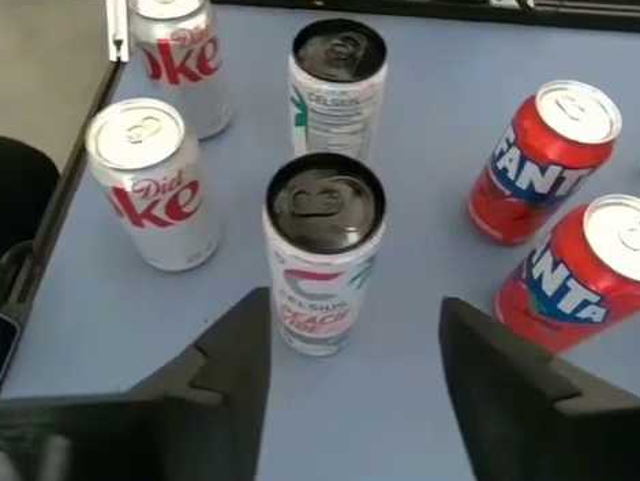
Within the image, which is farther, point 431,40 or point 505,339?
point 431,40

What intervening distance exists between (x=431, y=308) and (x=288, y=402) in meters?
0.128

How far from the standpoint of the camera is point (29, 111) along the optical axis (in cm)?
152.8

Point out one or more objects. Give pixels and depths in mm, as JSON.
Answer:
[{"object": "black-topped can", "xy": [324, 252], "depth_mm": 188}]

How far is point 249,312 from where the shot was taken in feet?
0.296

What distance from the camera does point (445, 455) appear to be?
28.6 cm

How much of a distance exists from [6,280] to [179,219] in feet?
0.460

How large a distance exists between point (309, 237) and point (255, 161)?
9.11 inches

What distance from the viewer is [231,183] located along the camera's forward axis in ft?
1.285

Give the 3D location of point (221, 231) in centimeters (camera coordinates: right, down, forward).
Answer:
(-8.1, -0.7, 36.8)

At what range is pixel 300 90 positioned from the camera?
0.252 metres

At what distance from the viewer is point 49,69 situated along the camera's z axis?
1.644m

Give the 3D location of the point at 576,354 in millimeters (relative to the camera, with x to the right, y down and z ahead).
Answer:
(189, 84, 324)

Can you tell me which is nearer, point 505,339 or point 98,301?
point 505,339

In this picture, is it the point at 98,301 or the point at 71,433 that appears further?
the point at 98,301

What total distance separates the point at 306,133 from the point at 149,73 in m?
0.163

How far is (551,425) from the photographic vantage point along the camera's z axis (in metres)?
0.064

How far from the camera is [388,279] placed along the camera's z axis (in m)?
0.352
